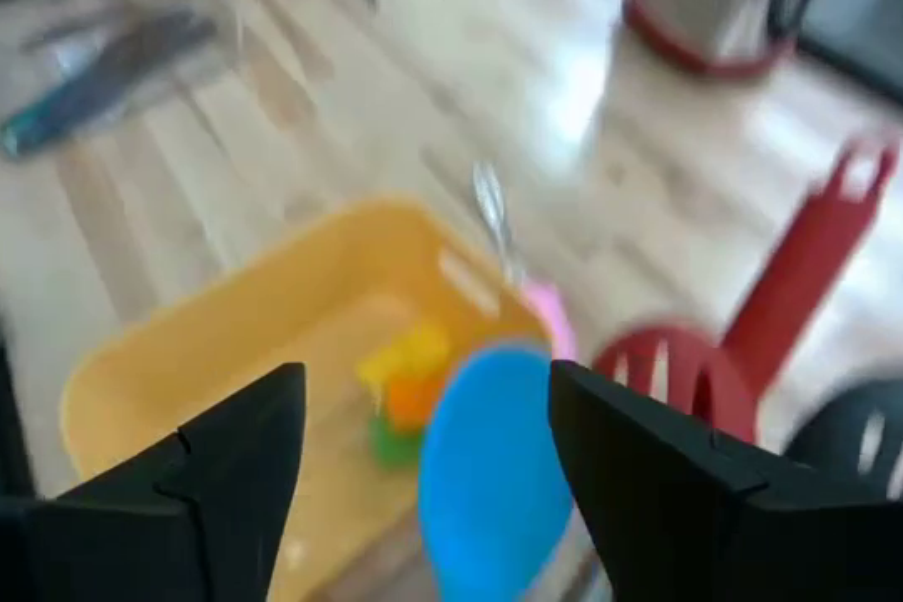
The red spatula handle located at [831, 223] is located 159 mm from the end effector's fingertips.
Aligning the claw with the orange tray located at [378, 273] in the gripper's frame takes 18 mm to the left and 50 mm down.
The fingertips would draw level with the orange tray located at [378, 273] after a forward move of 235 mm.
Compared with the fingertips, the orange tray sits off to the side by 18 mm to the left.
